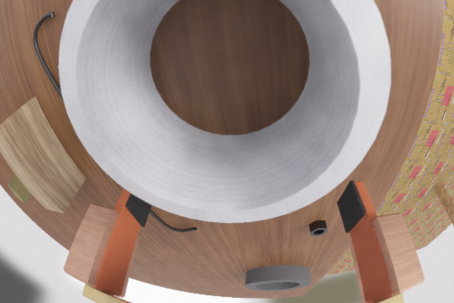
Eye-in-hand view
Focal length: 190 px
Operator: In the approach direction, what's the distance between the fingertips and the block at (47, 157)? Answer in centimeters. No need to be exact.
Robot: 1 cm
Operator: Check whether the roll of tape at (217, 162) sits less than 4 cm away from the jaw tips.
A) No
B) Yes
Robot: B) Yes
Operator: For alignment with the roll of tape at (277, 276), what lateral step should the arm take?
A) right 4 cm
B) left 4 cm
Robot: A) right 4 cm
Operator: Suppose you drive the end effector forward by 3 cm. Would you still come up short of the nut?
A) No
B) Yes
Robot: A) No
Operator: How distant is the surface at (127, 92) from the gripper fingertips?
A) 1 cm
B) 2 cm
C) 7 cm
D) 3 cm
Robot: C) 7 cm
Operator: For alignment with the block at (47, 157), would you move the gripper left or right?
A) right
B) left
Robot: B) left
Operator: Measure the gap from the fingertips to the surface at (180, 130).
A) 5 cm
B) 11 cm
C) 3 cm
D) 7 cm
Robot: A) 5 cm
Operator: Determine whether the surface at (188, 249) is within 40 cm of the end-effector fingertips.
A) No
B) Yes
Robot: B) Yes
